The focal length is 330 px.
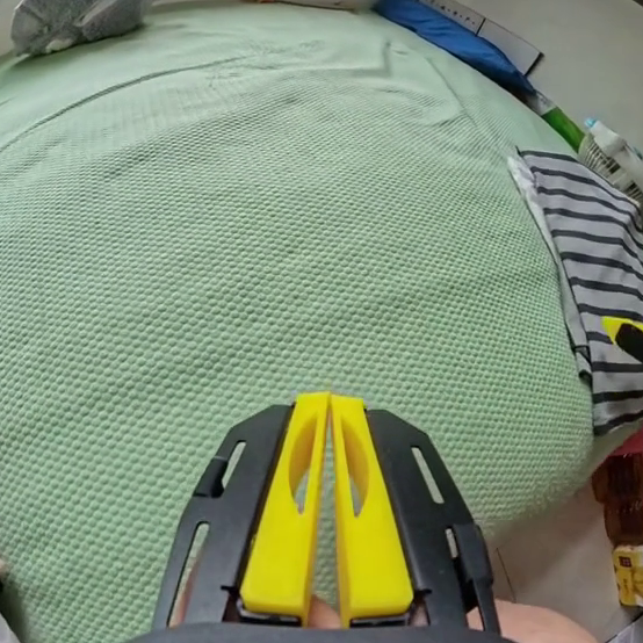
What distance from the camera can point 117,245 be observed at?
0.982ft

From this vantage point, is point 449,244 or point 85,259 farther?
point 449,244

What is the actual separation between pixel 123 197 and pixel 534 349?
504mm

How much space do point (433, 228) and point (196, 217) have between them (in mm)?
269

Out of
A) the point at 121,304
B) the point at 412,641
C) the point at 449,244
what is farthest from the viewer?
the point at 449,244

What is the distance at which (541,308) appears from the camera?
383mm

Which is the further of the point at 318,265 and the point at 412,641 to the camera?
the point at 318,265

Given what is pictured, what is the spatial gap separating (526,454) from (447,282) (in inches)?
8.03

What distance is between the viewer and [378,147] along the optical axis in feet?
1.494

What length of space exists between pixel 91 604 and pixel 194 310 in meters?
0.268

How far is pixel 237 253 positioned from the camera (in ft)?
1.042

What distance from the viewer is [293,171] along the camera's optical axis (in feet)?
1.283

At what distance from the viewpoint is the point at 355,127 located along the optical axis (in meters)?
0.476

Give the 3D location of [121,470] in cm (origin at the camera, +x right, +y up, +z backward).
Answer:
(-16.0, -10.6, -20.7)

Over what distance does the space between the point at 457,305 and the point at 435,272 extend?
0.044m

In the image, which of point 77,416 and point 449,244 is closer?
point 77,416

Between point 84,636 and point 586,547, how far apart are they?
5.153 feet

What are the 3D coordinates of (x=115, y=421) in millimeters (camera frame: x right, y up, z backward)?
(-168, -71, -224)

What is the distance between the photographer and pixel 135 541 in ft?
0.601

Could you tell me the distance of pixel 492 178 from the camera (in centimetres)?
49.6

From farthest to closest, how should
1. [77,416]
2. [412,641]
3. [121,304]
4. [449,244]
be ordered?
[449,244], [121,304], [77,416], [412,641]

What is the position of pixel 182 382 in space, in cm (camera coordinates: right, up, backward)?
(-11.4, -4.5, -25.1)

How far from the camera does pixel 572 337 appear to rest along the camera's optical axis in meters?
0.365
